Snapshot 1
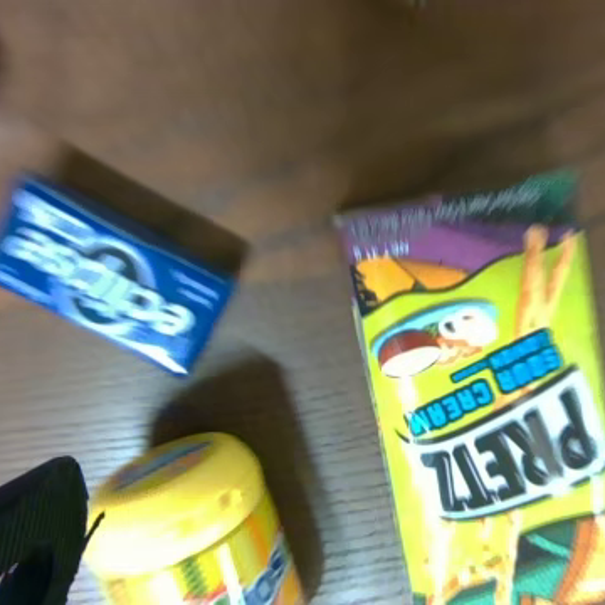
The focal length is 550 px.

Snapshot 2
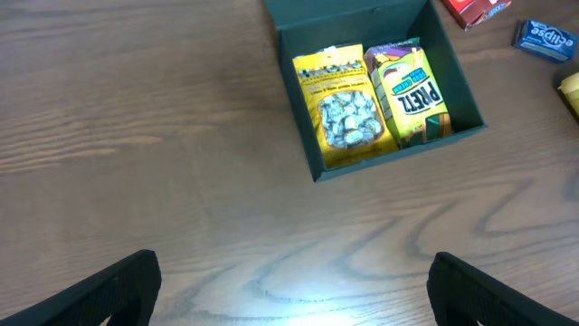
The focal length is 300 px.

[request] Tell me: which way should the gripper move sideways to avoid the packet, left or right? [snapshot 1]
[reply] Left
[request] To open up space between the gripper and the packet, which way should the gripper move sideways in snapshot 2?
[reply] Left
